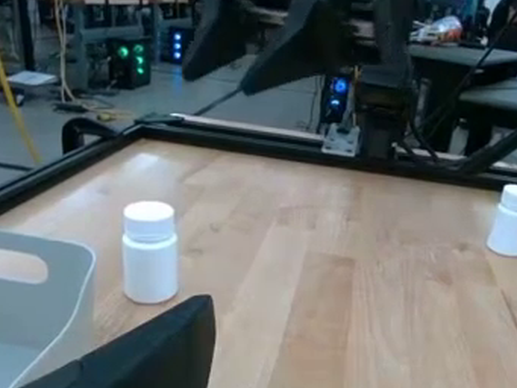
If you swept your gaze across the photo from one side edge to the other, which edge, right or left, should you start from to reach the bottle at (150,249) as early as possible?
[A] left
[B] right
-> A
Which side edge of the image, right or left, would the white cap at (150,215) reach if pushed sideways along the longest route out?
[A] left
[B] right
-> B
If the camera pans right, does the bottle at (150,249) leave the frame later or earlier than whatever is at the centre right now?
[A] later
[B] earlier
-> B
